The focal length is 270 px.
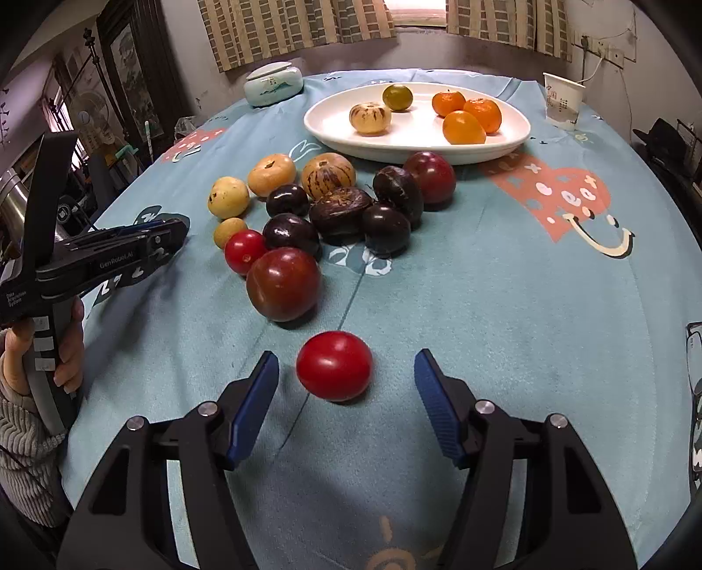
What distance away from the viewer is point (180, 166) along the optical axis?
34.4cm

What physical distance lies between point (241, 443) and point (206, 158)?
404 mm

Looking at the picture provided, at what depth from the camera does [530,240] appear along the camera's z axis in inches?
5.99

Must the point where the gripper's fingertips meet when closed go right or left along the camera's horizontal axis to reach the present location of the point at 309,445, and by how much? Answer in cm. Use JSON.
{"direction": "left", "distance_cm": 1.8}

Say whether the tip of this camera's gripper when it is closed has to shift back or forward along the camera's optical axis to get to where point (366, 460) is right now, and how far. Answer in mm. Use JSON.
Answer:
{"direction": "back", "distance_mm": 31}

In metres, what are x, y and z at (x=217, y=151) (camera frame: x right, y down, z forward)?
(-0.195, -0.202, 0.336)

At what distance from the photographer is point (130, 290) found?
0.190 m

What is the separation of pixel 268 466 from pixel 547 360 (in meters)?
0.145

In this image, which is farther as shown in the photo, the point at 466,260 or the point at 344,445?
the point at 466,260

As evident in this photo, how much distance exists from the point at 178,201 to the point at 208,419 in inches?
11.70

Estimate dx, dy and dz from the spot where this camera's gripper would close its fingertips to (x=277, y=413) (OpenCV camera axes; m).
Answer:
(-0.035, 0.025, -0.012)

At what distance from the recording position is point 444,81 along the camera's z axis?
1.283 feet

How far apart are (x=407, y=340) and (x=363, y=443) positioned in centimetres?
5.4

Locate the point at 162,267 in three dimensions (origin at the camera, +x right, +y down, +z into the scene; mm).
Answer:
(-166, -17, 201)

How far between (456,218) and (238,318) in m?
0.159

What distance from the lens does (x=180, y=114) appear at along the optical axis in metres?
1.145

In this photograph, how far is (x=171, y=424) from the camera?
0.063 meters

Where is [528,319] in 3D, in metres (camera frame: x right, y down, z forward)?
(0.098, 0.018, 0.121)

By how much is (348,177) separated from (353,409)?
157 mm

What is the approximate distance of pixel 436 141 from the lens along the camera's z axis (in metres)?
0.237

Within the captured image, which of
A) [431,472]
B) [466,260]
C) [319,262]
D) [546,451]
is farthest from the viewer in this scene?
[319,262]

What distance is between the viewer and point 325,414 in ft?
0.376

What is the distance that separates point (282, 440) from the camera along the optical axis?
0.108 metres

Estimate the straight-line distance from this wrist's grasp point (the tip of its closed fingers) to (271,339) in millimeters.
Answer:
46

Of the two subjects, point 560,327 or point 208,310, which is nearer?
point 560,327

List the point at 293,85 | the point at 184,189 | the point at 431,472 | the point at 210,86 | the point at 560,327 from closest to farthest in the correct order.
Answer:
the point at 431,472
the point at 560,327
the point at 184,189
the point at 293,85
the point at 210,86
